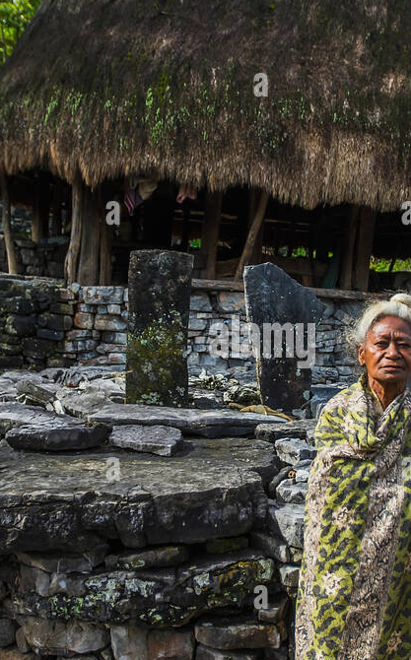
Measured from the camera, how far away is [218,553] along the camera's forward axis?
7.12 feet

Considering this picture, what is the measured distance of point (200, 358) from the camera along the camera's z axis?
7883mm

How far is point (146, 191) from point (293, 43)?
106 inches

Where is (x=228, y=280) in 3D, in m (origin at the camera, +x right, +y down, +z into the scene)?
(0.33, -0.64, 8.11)

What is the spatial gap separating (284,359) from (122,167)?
4449 mm

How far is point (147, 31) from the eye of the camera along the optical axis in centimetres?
819

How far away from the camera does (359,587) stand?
155cm

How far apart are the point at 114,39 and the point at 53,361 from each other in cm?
425

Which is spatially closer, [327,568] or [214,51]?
[327,568]

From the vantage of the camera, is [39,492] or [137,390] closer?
[39,492]

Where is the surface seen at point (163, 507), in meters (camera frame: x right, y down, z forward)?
(-0.15, 0.64, 2.07)

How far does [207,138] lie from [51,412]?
4.92 m

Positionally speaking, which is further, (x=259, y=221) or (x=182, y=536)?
(x=259, y=221)

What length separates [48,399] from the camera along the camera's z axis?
361cm

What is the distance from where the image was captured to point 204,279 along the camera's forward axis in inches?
316

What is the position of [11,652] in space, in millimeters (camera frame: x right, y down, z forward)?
(-730, 1223, 2201)

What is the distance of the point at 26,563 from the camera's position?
7.07 feet

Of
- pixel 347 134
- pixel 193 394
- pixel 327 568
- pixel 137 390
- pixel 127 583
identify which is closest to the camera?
pixel 327 568

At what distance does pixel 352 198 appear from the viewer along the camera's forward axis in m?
7.51

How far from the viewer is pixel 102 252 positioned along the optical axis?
29.4 ft

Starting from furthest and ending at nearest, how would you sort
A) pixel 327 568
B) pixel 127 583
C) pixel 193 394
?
pixel 193 394, pixel 127 583, pixel 327 568

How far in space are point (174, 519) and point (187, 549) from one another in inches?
5.7

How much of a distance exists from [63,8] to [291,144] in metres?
4.55
